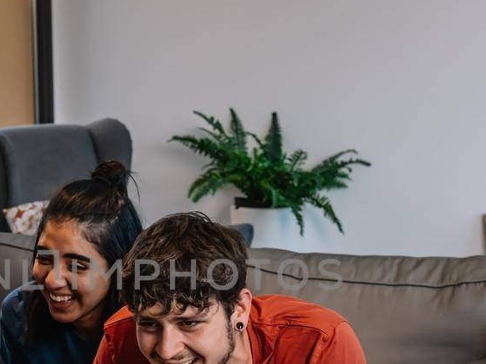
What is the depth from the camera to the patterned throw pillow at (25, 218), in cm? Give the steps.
Edge pixels: (2, 210), (44, 210)
Physical span parallel to the image plane ≈ 12.9 cm
Apparent span = 44 - 2 = 42 px
Focal length ≈ 1110 px
Distance = focal length * physical span / apparent span = 1110 * 12.9 / 42 = 340.9 cm
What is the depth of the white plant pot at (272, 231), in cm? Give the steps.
Edge pixels: (232, 222), (298, 224)
Physical span parallel to the image plane ≈ 27.8 cm
Apparent span = sqrt((298 - 232)^2 + (224 - 222)^2) = 66 px
Distance = focal length * physical span / apparent span = 1110 * 27.8 / 66 = 467.5 cm
